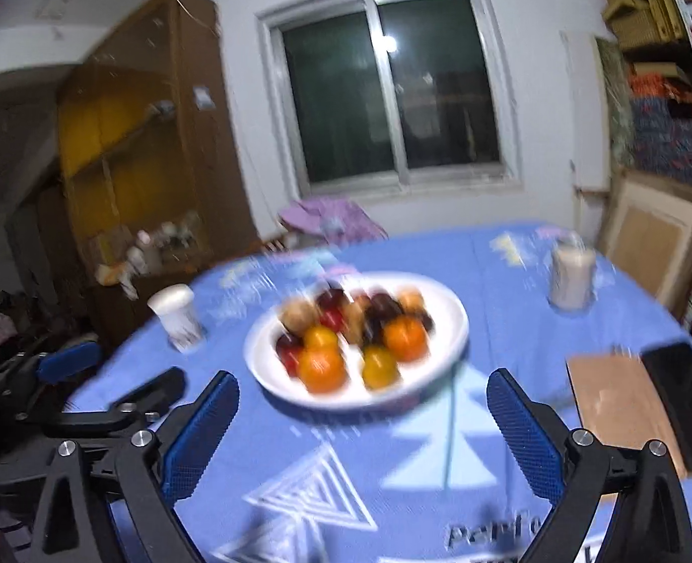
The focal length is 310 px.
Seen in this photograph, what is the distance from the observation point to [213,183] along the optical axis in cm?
129.2

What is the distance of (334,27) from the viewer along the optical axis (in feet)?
4.050

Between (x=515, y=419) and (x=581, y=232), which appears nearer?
(x=515, y=419)

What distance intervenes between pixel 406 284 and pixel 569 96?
55.67 inches

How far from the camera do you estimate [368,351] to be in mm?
295

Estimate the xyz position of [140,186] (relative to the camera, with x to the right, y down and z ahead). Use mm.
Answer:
(-1268, -580, 1539)

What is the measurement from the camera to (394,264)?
0.582 meters

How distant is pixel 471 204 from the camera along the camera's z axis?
4.492 feet

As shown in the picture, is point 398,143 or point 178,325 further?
point 398,143

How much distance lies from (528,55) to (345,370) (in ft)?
5.143

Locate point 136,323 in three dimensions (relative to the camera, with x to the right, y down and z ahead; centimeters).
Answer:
(-113.0, 22.1, 138.4)

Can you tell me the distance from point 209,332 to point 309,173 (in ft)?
4.388

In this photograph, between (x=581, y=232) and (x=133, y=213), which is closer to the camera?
(x=581, y=232)

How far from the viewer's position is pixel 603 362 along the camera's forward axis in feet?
0.758

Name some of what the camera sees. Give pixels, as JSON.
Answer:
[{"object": "black phone", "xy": [689, 403]}]

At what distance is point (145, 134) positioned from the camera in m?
1.260

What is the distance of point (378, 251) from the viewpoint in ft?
2.140

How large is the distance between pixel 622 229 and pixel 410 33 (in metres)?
1.389
